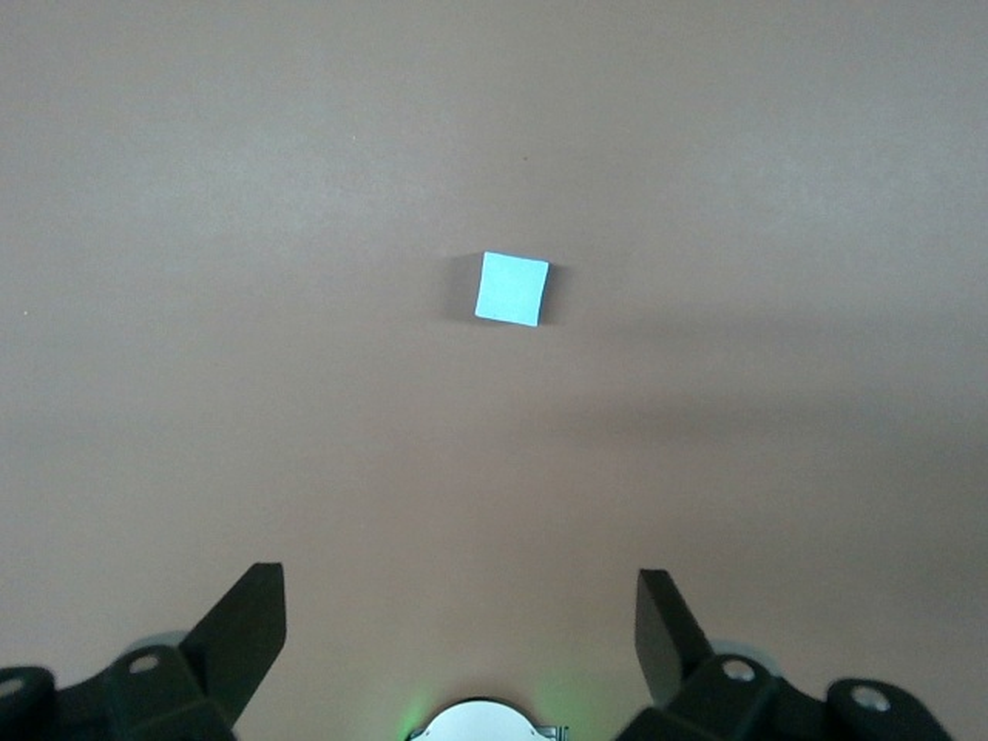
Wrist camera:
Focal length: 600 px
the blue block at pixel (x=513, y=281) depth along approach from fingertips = 39.8 cm
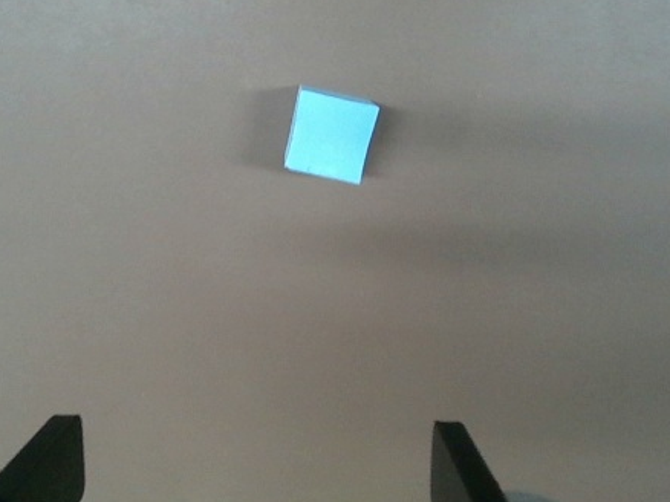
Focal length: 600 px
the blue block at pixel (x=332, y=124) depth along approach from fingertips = 28.6 cm
